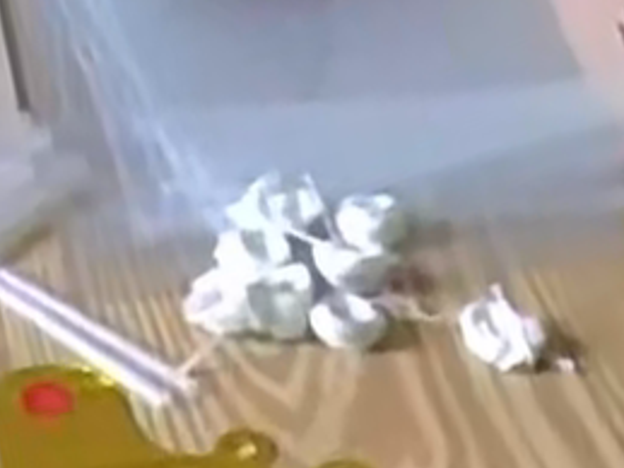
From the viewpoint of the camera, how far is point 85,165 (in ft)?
1.913

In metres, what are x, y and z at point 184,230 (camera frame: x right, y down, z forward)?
(-0.042, -0.001, 0.565)

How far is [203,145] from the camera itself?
23.62 inches

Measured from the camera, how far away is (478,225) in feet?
1.892

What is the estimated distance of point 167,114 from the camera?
61.0 cm

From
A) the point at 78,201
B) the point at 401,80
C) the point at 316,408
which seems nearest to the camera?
the point at 316,408

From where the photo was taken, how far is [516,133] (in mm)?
617

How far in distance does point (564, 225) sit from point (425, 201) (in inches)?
1.81

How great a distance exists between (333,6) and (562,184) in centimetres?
13.2

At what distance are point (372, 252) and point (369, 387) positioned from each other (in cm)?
5.5

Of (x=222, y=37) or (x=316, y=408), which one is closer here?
(x=316, y=408)

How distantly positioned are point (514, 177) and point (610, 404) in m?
0.109

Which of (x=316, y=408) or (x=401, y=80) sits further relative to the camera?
(x=401, y=80)

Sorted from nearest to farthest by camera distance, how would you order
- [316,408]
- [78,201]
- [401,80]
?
[316,408] < [78,201] < [401,80]

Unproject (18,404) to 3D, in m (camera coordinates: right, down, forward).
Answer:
(-0.085, 0.049, 0.494)

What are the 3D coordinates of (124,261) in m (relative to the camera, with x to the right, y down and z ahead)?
(-0.060, 0.009, 0.550)

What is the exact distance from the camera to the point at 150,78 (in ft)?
2.058

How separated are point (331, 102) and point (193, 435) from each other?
17.6 cm

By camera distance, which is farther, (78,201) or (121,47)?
(121,47)

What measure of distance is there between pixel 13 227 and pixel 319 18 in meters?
0.175

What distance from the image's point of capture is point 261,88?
63.0 centimetres

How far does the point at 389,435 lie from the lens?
49.9 centimetres

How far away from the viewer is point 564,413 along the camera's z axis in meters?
0.510
